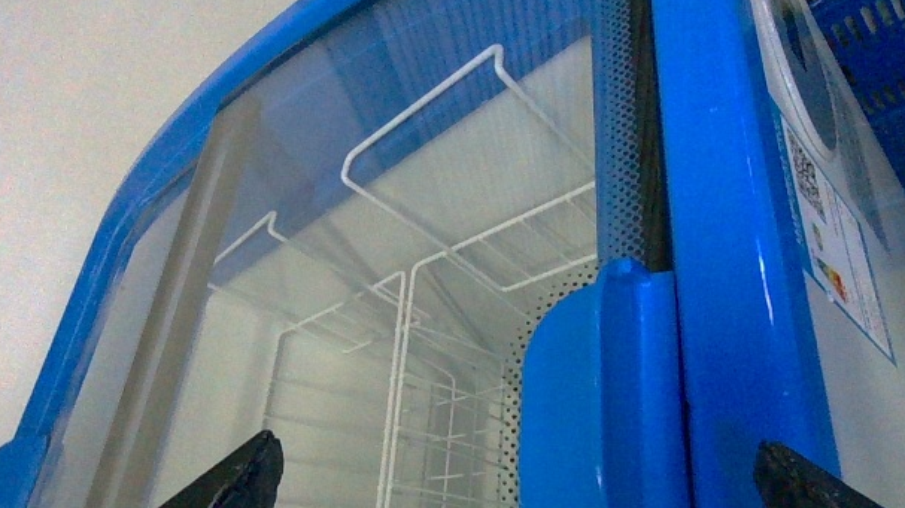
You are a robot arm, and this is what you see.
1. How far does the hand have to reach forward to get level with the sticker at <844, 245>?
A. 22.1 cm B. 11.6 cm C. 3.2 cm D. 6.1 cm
B. 11.6 cm
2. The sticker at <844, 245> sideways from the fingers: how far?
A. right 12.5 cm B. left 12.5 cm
A. right 12.5 cm
